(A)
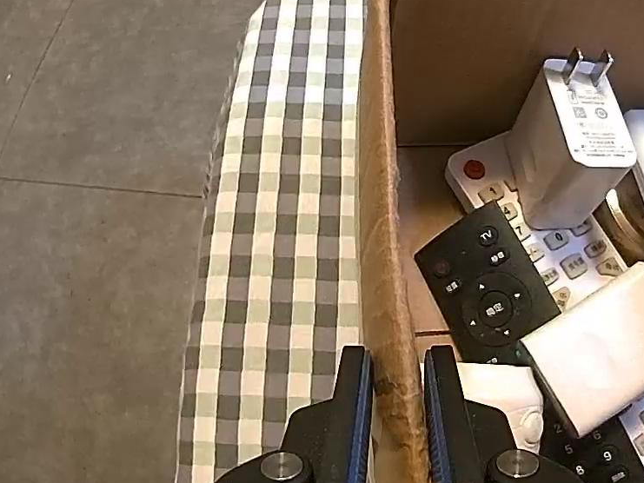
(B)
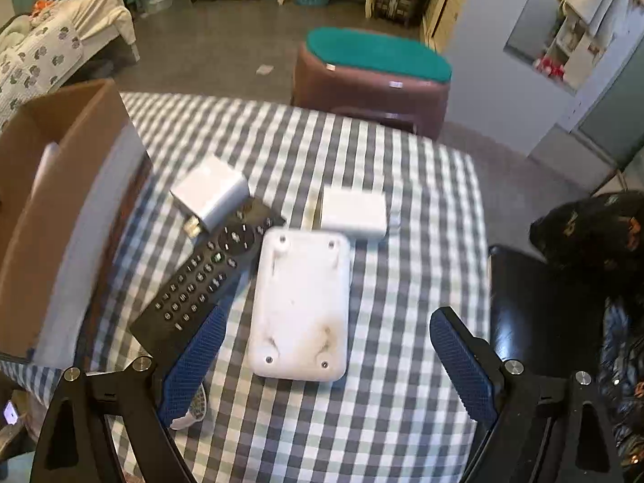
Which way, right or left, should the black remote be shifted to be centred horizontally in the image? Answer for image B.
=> right
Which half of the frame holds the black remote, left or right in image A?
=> right
